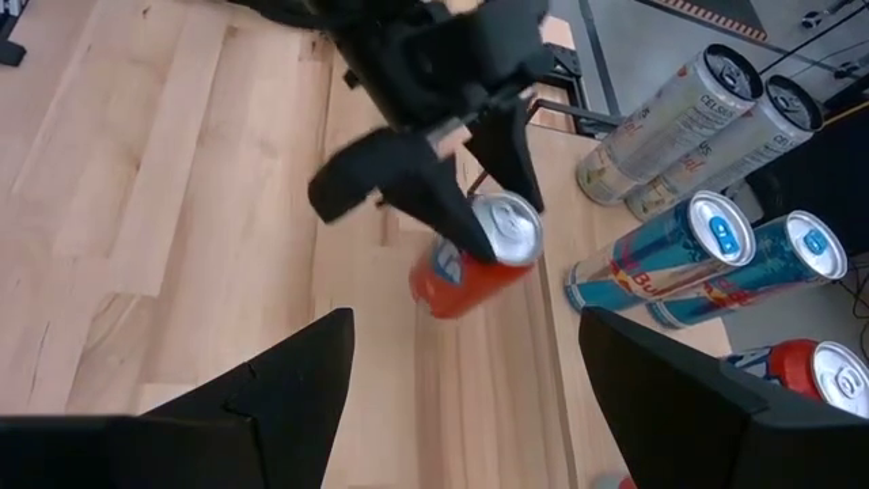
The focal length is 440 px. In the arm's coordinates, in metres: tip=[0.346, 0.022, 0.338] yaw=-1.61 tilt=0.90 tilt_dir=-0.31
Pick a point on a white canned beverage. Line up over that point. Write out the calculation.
White canned beverage: pixel (713, 88)
Spot straight below the gripper: (320, 439)
Gap right in the picture ~ 0.221 m
Gap up in the picture ~ 0.215 m
Picture right, in the arm's axes = (cos(yaw), sin(yaw)) = (cos(-1.61), sin(-1.61)) = (-0.039, -0.999)
Picture up, in the arm's axes = (-sin(yaw), cos(yaw)) = (0.999, -0.039)
Move = gap right * picture right + gap up * picture up = 0.221 * (-0.039, -0.999) + 0.215 * (0.999, -0.039) = (0.206, -0.229) m
Target = tip + move = (0.346, 0.022) + (0.206, -0.229) = (0.552, -0.207) m
Length of the move = sqrt(0.206**2 + (-0.229)**2) = 0.308 m
Lined up already (within 0.02 m)? 0.308 >= 0.02, so no
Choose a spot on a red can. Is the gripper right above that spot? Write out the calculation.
Red can: pixel (454, 283)
Spot straight below the gripper: (320, 439)
Gap right in the picture ~ 0.063 m
Gap up in the picture ~ 0.090 m
Picture right, in the arm's axes = (cos(yaw), sin(yaw)) = (cos(-1.61), sin(-1.61)) = (-0.039, -0.999)
Picture up, in the arm's axes = (-sin(yaw), cos(yaw)) = (0.999, -0.039)
Move = gap right * picture right + gap up * picture up = 0.063 * (-0.039, -0.999) + 0.090 * (0.999, -0.039) = (0.087, -0.066) m
Target = tip + move = (0.346, 0.022) + (0.087, -0.066) = (0.433, -0.044) m
Length of the move = sqrt(0.087**2 + (-0.066)**2) = 0.109 m
Lined up (within 0.02 m)? 0.109 >= 0.02, so no
